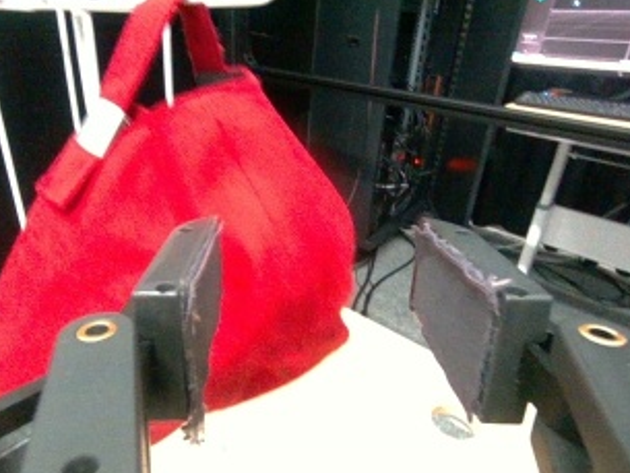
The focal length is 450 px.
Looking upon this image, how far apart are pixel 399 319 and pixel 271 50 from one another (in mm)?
1048

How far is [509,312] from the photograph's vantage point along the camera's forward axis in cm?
7.5

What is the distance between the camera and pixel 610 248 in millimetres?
1570

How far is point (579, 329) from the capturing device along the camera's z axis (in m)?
0.072

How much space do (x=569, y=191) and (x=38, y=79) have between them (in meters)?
1.896

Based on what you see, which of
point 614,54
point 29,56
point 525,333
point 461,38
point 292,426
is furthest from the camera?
point 461,38

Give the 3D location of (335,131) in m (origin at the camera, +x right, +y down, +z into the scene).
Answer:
(0.072, -0.386, 1.654)

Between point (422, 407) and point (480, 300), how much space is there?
0.480 metres

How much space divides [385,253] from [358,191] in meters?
0.427

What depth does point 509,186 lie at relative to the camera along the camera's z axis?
2152 millimetres

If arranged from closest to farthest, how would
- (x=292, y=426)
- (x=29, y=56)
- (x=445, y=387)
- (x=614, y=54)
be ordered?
(x=292, y=426)
(x=445, y=387)
(x=29, y=56)
(x=614, y=54)

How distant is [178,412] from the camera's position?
74 mm

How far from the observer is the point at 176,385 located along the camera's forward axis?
7.2 cm

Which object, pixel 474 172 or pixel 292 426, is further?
pixel 474 172

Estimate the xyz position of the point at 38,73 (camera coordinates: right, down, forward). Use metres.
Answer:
(-0.700, -0.414, 1.067)

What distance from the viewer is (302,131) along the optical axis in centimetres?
169.4

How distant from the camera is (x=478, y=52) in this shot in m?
1.722

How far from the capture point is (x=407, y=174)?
2.093m

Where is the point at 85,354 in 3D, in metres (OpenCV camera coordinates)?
(-0.031, 0.016, 0.059)

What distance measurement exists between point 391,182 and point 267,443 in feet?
5.460

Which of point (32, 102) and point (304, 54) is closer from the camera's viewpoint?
point (32, 102)

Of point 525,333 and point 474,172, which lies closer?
point 525,333

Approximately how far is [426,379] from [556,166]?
1244 mm
